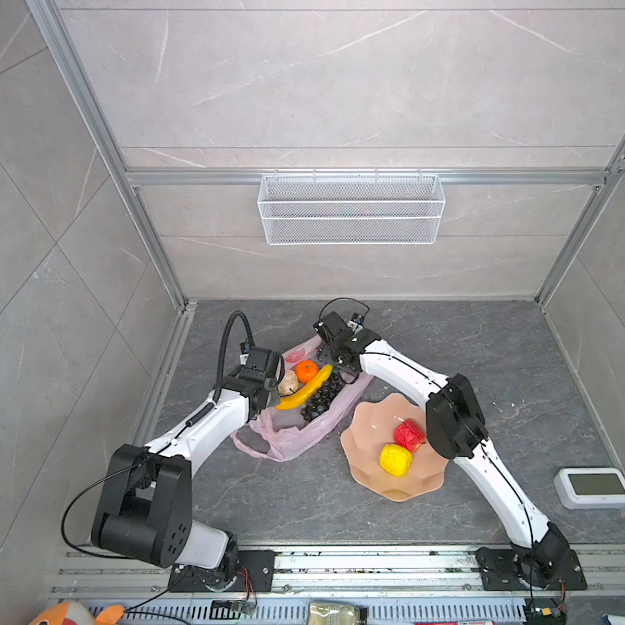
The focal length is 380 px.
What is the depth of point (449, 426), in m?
0.629
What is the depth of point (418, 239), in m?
0.976
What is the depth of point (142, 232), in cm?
103.4
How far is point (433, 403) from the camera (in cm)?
62.7
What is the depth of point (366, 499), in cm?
84.1
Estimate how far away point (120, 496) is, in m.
0.439
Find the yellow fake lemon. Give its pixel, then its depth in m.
(394, 457), 0.838 m
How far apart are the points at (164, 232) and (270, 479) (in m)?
0.744
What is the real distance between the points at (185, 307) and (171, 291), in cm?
6.5
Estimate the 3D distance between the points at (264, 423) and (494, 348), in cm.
68.8
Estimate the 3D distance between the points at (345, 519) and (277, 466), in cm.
19.4
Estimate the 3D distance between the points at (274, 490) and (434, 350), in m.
0.575
